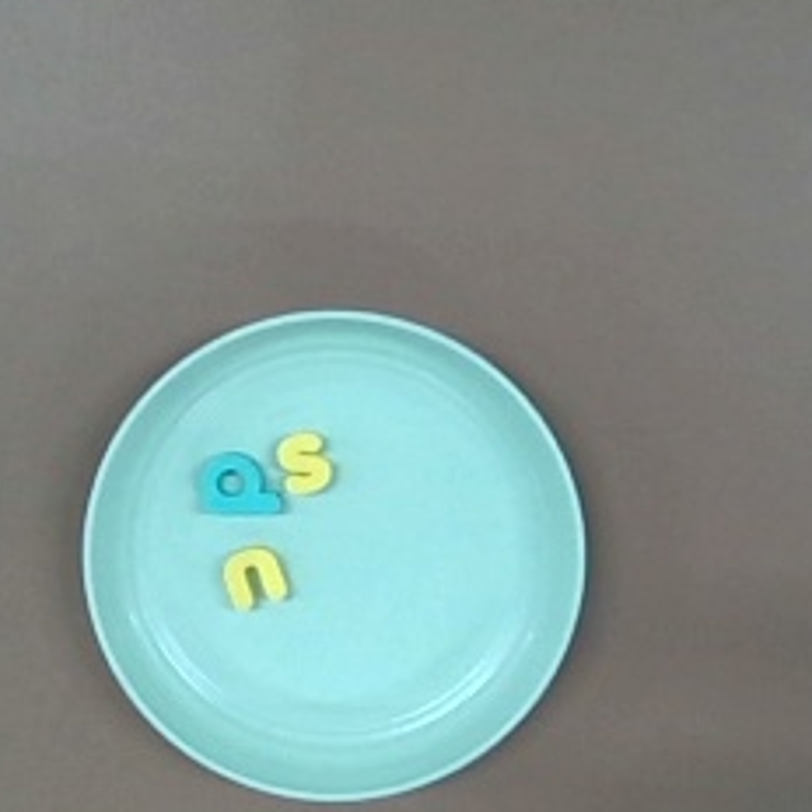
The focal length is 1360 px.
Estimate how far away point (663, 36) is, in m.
0.53
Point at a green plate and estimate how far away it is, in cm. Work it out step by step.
Location: (425, 684)
Endpoints: (82, 556), (586, 556)
Apparent size = 586 - 82 = 504 px
True size: about 20.0 cm
Depth = focal length * true size / apparent size = 1360 * 20.0 / 504 = 54.0 cm
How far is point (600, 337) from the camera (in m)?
0.55
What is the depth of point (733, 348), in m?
0.55
